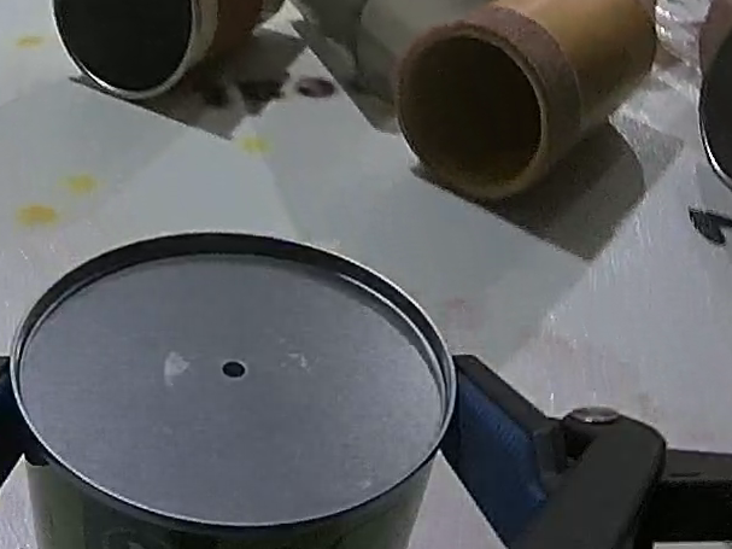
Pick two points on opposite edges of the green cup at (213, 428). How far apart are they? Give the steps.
True size ≈ 6.0 cm
Edge pixels: (24, 428), (449, 428)
Apparent size = 449 − 24 = 425 px
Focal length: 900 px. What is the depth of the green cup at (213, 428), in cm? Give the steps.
Depth = focal length × true size ÷ apparent size = 900 × 6.0 ÷ 425 = 12.7 cm
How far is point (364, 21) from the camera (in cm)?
37.8
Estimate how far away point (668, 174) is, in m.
0.365
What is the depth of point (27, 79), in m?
0.415
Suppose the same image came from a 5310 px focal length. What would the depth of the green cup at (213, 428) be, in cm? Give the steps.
Depth = focal length × true size ÷ apparent size = 5310 × 6.0 ÷ 425 = 75.0 cm
